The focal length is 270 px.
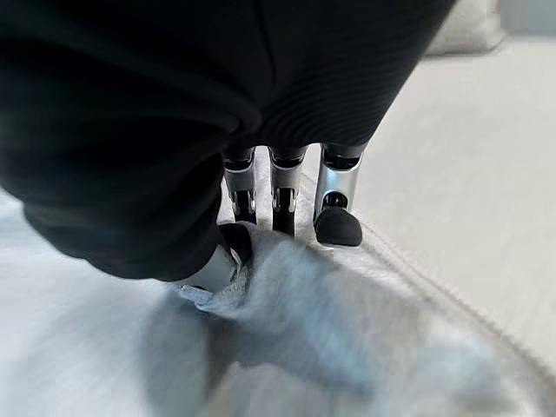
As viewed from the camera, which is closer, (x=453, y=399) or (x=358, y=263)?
(x=453, y=399)

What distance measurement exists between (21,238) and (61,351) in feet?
0.26

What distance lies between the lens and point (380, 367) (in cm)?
10.8

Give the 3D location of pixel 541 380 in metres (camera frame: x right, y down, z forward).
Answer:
(0.102, 0.058, 0.098)

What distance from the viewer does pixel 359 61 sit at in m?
0.06

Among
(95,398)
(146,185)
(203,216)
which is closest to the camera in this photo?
(146,185)

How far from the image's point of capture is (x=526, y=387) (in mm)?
98

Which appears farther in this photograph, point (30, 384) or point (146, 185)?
point (30, 384)

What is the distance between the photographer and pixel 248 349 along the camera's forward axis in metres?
0.11

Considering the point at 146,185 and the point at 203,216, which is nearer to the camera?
the point at 146,185

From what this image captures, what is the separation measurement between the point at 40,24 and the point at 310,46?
0.142ft

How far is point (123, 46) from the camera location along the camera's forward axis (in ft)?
0.13

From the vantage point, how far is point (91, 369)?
11.0cm

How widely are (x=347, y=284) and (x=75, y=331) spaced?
0.403 feet

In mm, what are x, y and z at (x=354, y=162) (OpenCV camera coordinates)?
(37, -25, 114)

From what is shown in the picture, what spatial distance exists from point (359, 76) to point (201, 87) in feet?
0.12

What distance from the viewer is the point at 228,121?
0.06 m

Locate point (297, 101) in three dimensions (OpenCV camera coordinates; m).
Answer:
(0.008, -0.030, 0.069)

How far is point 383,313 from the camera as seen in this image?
0.12m

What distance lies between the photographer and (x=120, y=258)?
2.73 inches

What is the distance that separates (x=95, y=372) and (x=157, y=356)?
0.081 feet

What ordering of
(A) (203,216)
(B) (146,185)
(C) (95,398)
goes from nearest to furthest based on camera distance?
(B) (146,185) → (A) (203,216) → (C) (95,398)
